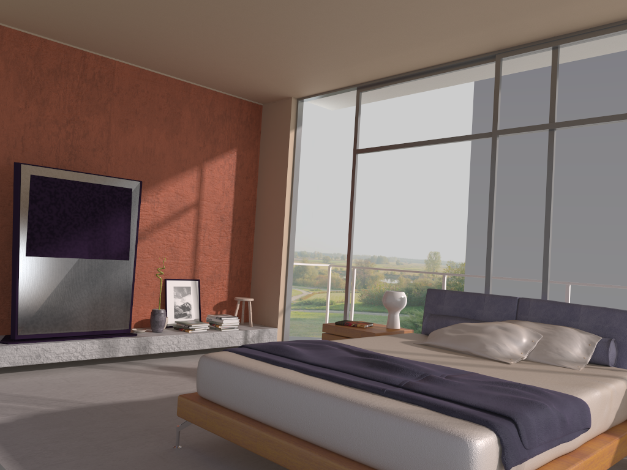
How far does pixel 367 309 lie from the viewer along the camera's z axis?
78.4ft

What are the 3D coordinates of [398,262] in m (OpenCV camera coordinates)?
(3.76, 1.21, 24.08)

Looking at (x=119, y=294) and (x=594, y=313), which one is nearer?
(x=594, y=313)

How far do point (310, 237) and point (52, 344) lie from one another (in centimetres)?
1910

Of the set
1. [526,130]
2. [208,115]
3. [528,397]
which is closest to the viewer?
[528,397]

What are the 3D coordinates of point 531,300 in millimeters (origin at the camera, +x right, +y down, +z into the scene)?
(1678, 501, 4174)

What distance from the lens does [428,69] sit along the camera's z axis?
216 inches

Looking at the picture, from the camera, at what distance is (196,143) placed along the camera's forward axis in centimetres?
651

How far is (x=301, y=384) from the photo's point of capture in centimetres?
261

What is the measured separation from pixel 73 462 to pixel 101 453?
179 millimetres

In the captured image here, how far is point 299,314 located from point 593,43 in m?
19.8

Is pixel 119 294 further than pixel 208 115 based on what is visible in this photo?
No

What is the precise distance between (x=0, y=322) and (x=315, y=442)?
3.89 meters

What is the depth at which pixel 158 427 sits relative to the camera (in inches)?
140

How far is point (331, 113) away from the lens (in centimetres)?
2405

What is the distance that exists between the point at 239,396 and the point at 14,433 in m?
1.52

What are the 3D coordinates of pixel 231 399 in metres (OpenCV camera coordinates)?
(-0.45, 0.89, 2.94)

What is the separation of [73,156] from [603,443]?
16.8 feet

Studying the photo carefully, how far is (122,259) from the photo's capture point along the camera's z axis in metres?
5.42

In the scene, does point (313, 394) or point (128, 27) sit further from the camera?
point (128, 27)

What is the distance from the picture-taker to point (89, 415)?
3712 mm

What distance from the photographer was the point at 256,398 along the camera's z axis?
2783 mm

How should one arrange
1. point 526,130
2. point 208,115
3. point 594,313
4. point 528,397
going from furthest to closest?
point 208,115
point 526,130
point 594,313
point 528,397
